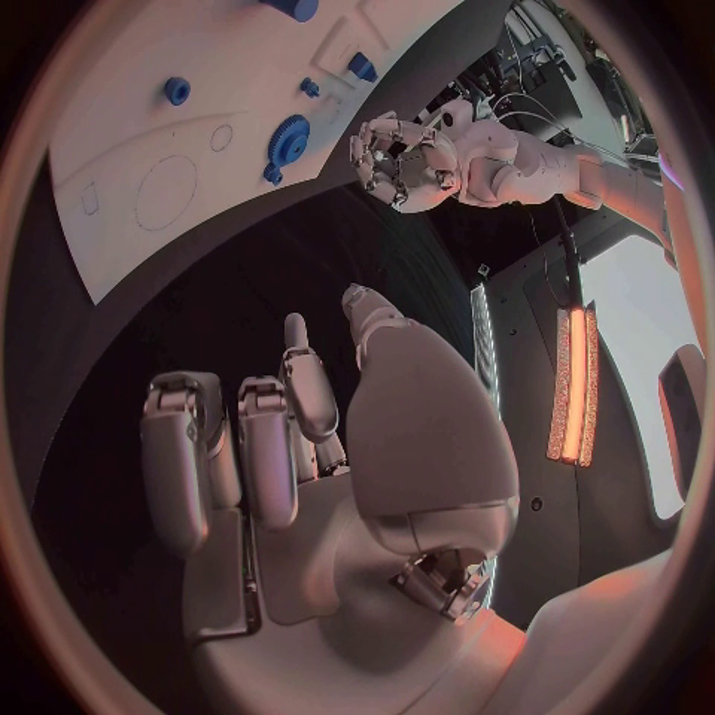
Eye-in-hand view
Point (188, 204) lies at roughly 14.0 cm from the camera.
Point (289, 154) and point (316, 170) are 15.6 cm apart.
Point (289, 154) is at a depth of 19.1 cm.
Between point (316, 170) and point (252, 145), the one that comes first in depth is point (252, 145).
